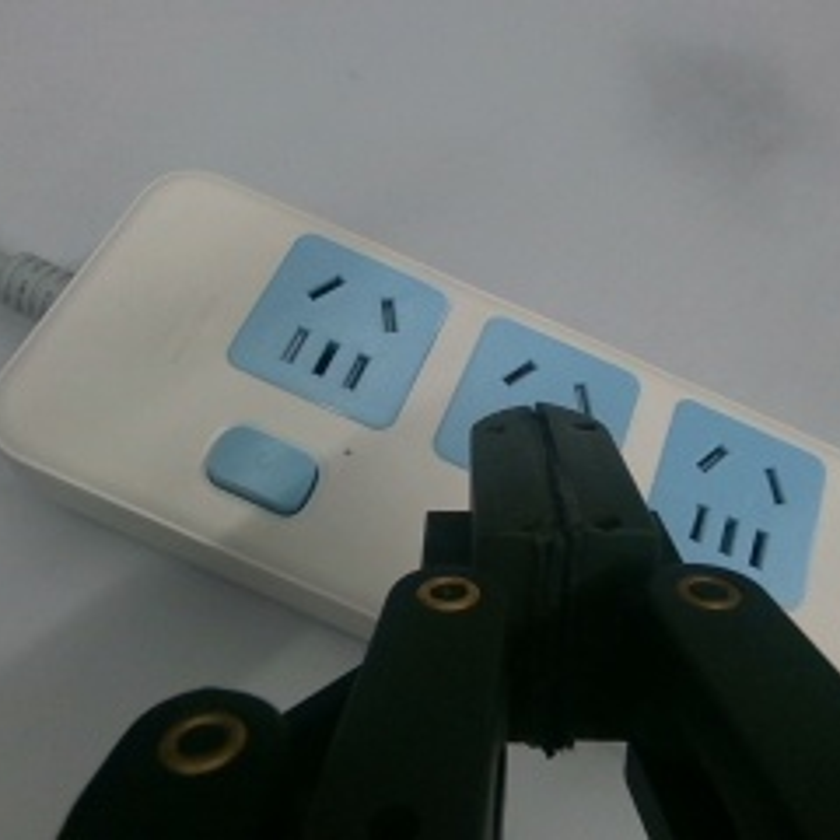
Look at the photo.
The longest visible dimension of the blue switch is 0.019 meters.
